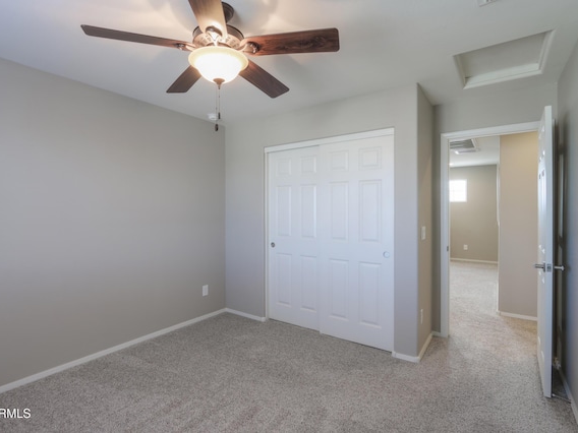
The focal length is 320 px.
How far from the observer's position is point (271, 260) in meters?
3.83

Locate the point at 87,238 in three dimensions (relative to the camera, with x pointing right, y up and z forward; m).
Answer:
(-1.78, -0.19, 2.75)

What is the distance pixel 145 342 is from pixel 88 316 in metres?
0.64

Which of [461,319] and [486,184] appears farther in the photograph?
[486,184]

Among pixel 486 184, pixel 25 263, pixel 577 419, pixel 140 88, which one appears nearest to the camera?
pixel 577 419

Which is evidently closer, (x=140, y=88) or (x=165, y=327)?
(x=140, y=88)

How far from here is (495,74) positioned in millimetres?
2755

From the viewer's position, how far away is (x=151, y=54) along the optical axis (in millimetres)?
2230

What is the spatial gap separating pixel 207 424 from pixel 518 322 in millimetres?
3692

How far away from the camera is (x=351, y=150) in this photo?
3.14 meters

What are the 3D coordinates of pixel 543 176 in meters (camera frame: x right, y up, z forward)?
(1.85, 0.29, 2.33)

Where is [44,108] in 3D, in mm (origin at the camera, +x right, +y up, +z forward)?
(-1962, 867, 2495)

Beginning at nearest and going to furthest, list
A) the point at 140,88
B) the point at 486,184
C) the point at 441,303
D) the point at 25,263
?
the point at 25,263 < the point at 140,88 < the point at 441,303 < the point at 486,184

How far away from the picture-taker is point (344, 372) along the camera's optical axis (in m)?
2.59

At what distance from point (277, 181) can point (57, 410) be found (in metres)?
2.78

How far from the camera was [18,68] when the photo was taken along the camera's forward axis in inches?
92.9

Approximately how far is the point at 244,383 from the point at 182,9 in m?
2.53

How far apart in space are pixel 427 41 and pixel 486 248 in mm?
7111

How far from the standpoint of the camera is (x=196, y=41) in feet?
5.51

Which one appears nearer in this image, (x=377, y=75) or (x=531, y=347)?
(x=377, y=75)

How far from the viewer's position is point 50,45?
2101 mm

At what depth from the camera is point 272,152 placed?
378 centimetres

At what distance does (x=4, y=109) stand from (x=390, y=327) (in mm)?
3613
